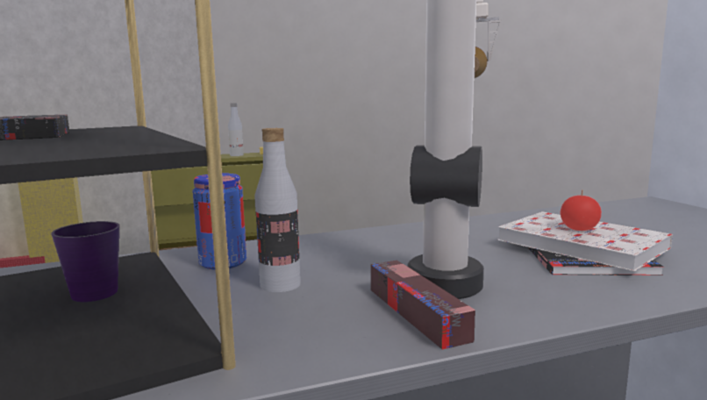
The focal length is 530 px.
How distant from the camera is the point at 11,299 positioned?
2.307 ft

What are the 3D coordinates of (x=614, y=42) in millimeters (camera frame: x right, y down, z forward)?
(1227, -740, 2493)

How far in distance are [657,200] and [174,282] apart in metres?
1.14

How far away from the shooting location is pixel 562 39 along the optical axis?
260.2cm

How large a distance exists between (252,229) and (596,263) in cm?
174.8

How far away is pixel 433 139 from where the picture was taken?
70.2cm

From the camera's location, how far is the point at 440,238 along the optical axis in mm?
724

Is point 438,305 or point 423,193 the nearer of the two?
point 438,305

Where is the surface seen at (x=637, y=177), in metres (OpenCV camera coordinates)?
(1.367, -0.108, 2.553)

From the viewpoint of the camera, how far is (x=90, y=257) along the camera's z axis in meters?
0.67

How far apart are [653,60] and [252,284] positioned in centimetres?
236.9

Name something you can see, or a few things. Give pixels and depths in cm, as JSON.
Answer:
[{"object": "book", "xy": [589, 242], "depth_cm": 83.7}, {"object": "jar", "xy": [232, 220], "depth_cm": 83.9}, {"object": "box", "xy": [26, 127], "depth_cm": 64.8}, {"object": "cup", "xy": [89, 259], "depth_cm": 67.4}]

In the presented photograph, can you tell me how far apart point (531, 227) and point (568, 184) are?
6.432 ft

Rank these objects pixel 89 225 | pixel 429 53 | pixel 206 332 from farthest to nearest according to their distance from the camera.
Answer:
pixel 89 225 → pixel 429 53 → pixel 206 332

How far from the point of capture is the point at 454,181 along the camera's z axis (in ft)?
2.27

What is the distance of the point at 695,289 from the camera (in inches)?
29.19

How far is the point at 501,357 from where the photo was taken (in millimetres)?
590

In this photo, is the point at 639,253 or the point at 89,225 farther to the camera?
the point at 639,253
